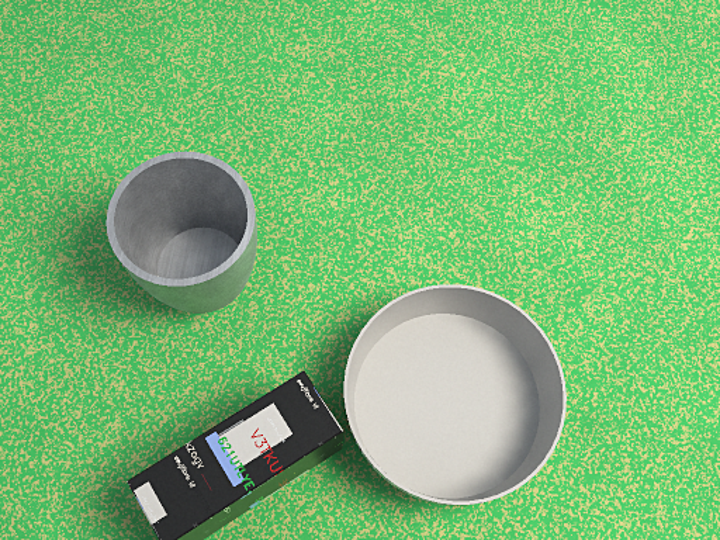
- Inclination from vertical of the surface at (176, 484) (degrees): 90
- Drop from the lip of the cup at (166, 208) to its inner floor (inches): 3
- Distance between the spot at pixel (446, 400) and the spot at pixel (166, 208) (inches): 7
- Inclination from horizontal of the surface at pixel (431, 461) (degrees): 0
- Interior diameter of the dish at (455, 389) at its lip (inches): 4
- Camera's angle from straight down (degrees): 21
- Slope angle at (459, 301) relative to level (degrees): 82
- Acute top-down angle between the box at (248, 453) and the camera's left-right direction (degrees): 33
